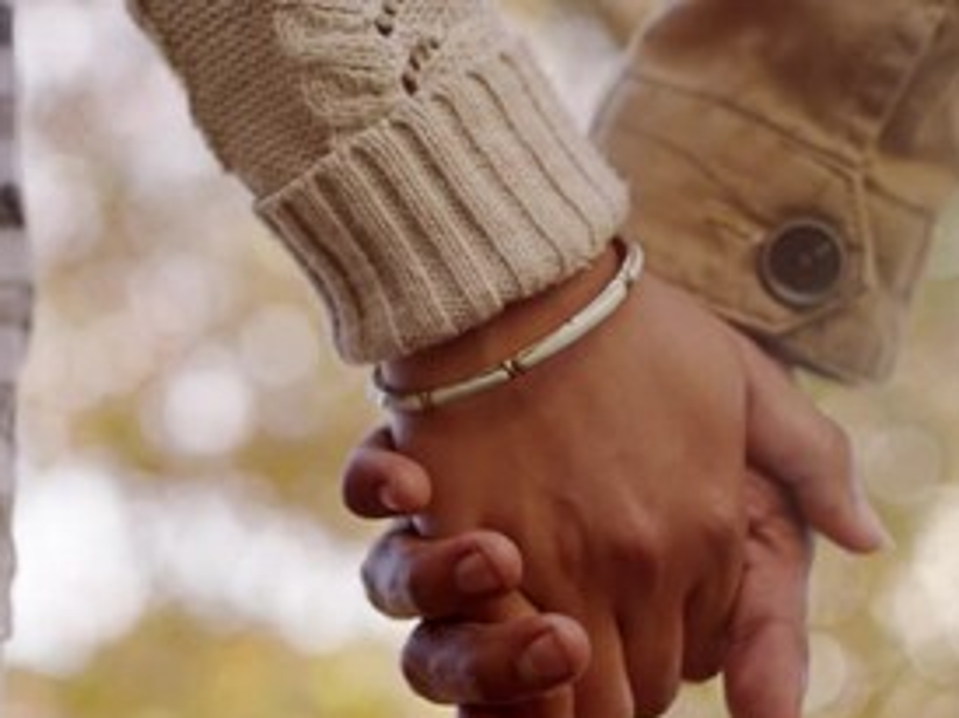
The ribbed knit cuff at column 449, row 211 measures 7.4 centimetres across.
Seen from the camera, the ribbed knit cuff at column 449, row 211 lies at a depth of 103.9 centimetres.
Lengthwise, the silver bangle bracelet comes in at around 7.3 centimetres.
